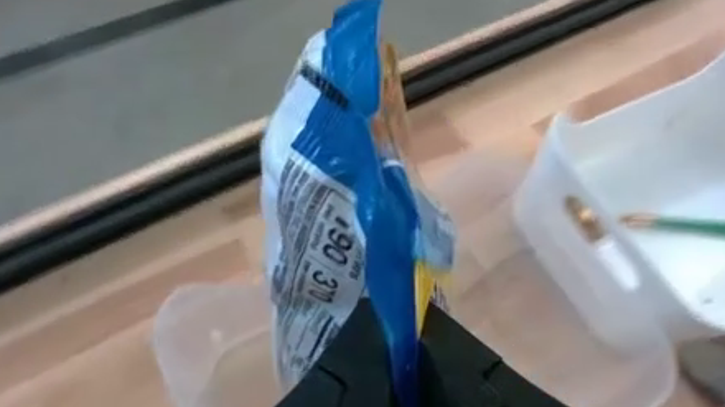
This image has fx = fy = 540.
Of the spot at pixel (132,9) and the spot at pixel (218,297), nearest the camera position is the spot at pixel (218,297).
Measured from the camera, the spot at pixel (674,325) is 269 millimetres away.
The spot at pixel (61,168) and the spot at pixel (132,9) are 571 millimetres apart.
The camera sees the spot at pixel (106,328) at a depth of 287 millimetres.
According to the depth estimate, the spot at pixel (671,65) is 452 millimetres from the camera.
